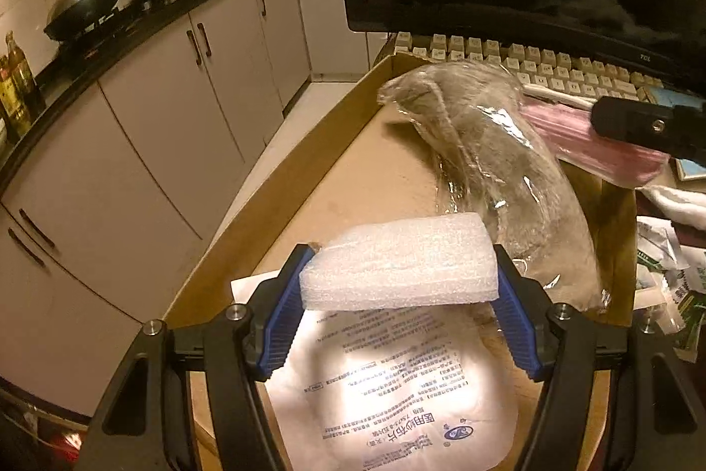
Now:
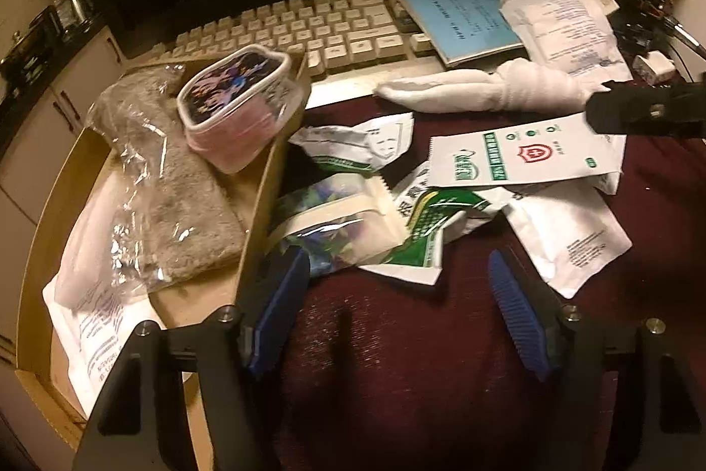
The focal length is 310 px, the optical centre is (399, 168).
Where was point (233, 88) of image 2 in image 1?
hidden
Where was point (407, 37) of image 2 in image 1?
hidden
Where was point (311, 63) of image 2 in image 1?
hidden
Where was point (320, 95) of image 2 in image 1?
hidden
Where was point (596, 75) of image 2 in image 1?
out of view
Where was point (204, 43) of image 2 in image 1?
[474, 60]
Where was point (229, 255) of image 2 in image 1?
hidden
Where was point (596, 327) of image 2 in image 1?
on the gripper
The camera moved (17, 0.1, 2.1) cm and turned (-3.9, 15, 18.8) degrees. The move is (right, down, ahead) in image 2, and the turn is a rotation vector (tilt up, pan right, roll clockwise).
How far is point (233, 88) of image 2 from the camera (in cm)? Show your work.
Same point in image 1: hidden, so can't triangulate
Depth by eye ≈ 15.5 cm
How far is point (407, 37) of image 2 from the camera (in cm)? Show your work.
Same point in image 1: hidden, so can't triangulate
Depth by eye ≈ 29.2 cm
